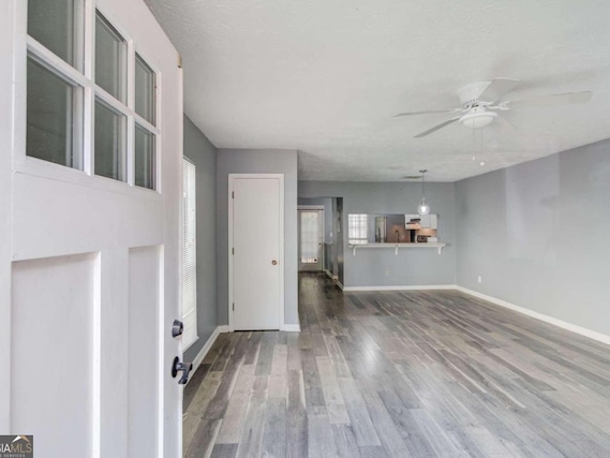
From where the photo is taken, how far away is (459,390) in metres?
2.48

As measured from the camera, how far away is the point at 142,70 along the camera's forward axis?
0.87 metres

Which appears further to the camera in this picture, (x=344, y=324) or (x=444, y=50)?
(x=344, y=324)

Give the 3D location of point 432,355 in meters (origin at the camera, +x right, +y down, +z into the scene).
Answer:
(1.40, 1.38, 3.18)

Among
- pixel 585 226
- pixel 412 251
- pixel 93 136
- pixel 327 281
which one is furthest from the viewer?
pixel 327 281

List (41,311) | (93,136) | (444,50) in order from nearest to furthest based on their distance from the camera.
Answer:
(41,311)
(93,136)
(444,50)

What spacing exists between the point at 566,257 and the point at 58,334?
212 inches

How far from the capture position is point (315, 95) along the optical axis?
234cm

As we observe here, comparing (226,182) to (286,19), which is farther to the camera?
(226,182)

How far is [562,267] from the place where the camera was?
4092 mm

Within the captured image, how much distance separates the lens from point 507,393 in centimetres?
244

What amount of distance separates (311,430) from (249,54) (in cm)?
250

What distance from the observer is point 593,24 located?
152cm

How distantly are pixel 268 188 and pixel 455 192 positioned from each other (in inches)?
192

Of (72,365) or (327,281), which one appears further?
(327,281)

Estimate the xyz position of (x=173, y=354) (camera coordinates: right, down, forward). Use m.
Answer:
(-0.45, 0.43, 1.01)

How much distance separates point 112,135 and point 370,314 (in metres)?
4.65

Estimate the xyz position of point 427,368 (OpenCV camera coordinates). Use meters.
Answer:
(1.21, 1.38, 2.89)

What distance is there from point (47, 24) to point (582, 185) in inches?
208

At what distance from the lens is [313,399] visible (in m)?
2.38

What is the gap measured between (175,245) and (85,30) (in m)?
0.63

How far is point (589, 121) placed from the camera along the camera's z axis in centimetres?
292

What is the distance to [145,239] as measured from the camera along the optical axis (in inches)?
33.0
